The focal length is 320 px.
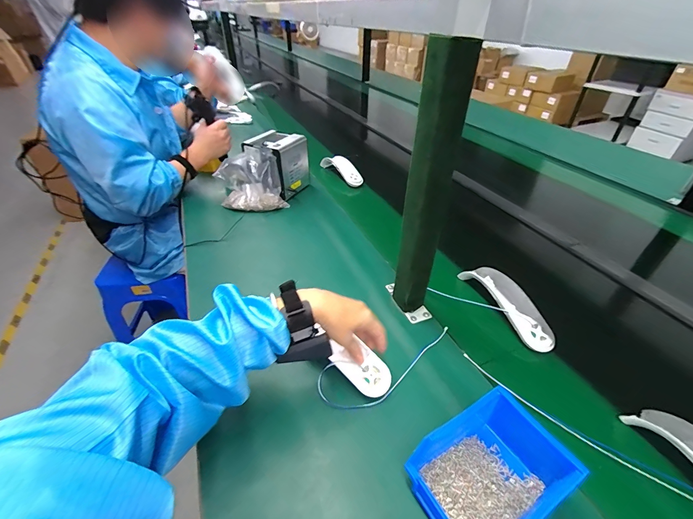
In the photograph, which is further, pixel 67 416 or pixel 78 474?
pixel 67 416

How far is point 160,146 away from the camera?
35.57 inches

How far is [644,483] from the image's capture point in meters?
0.48

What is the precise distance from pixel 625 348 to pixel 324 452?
1.04 m

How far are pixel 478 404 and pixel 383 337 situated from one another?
0.14 m

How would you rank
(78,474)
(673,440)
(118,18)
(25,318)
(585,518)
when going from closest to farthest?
(78,474) → (585,518) → (673,440) → (118,18) → (25,318)

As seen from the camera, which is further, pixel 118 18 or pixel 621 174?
pixel 621 174

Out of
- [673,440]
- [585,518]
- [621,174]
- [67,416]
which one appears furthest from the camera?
[621,174]

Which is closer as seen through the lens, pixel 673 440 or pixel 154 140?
pixel 673 440

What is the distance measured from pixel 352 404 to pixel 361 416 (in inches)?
0.77

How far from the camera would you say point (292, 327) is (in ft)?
1.24

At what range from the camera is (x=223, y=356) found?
33.7cm

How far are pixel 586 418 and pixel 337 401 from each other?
348 millimetres

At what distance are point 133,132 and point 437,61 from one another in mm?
778

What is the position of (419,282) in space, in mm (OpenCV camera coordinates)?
(118, 38, 521)

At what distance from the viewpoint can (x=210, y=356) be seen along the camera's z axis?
0.33 m

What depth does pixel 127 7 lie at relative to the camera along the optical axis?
774 mm

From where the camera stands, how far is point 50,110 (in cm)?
68.1

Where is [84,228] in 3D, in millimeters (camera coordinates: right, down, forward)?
(-1415, -167, 1732)

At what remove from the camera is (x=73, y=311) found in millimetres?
1529

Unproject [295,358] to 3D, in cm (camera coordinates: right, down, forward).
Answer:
(-6.2, 12.1, 39.1)

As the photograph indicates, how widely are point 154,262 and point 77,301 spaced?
0.91 m

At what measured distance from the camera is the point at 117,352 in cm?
31.2
